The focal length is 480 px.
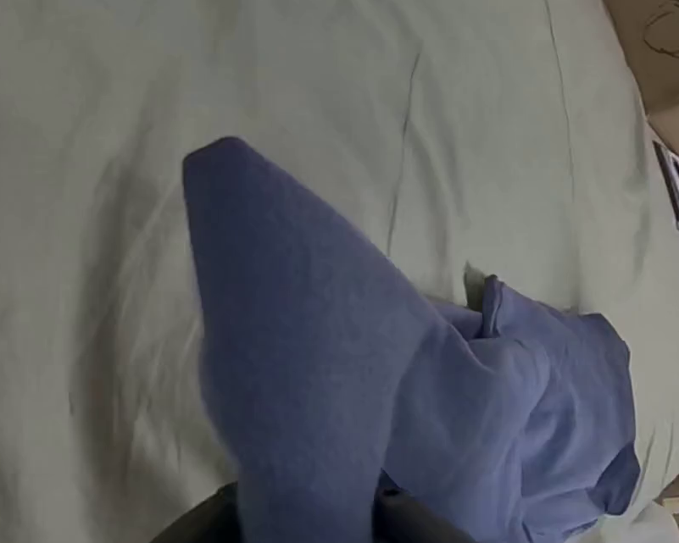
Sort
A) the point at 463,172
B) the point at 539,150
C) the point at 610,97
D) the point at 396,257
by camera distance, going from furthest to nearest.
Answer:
the point at 610,97 → the point at 539,150 → the point at 463,172 → the point at 396,257

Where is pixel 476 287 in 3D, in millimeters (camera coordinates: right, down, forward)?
(86, 10, 295)

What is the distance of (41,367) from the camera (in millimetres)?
144

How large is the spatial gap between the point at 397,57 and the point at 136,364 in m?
0.24

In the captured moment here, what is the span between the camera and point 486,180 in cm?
32.7

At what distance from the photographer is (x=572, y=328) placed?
33.2 cm

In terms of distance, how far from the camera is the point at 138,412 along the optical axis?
0.536 feet

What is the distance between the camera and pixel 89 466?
0.485 ft

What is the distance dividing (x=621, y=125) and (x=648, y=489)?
1.594 feet

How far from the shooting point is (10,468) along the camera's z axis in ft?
0.43

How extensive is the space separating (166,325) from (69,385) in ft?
0.14

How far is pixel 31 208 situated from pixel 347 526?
0.492ft

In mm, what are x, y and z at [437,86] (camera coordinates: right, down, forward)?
(69, -127, 314)

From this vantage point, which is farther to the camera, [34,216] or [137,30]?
[137,30]

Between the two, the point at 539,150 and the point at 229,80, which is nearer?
the point at 229,80

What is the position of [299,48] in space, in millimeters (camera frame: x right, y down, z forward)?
(-21, -121, 243)

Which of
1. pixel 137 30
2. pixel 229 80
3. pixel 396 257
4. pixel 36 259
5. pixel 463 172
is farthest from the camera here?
pixel 463 172

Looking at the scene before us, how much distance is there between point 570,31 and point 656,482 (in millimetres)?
596

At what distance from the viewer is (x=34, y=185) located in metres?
0.15

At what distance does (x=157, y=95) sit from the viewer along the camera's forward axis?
7.41 inches

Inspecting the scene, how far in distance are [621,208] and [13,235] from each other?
23.12 inches

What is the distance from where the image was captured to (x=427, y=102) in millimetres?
302

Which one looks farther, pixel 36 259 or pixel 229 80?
pixel 229 80
